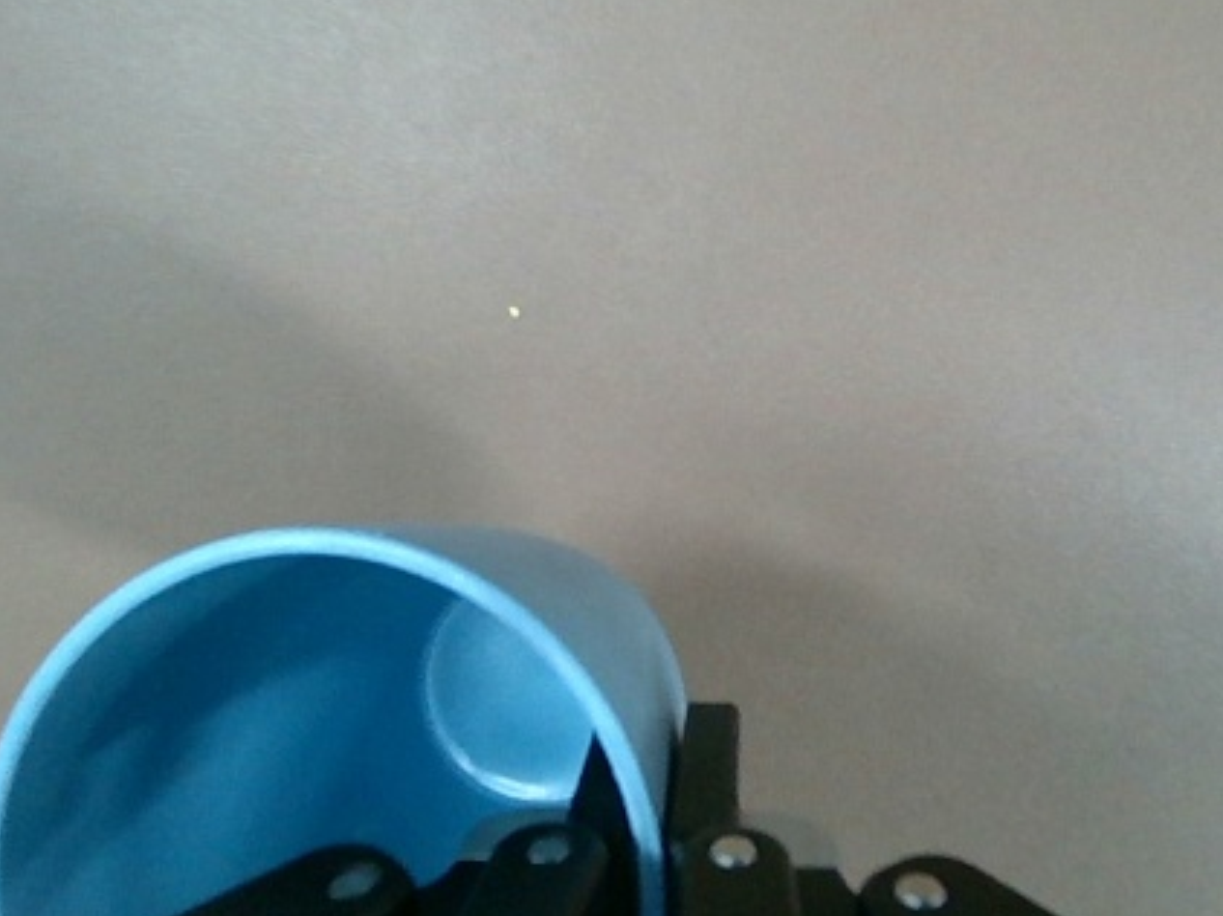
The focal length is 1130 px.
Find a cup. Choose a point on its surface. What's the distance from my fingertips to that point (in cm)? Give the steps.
Where the fingertips would meet: at (668, 814), depth ≈ 16.4 cm
Cup: at (288, 694), depth ≈ 18.4 cm
Ahead = object depth - fingertip depth = 18.4 - 16.4 = 2.0 cm
Right of the fingertips ≈ -6.4 cm
Down from the fingertips ≈ -1.2 cm
Distance = √(ahead² + right² + down²) = √(2.0² + (-6.4)² + (-1.2)²) = 6.8 cm
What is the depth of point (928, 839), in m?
0.311
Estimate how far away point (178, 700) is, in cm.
15.9
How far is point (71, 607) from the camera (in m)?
0.297
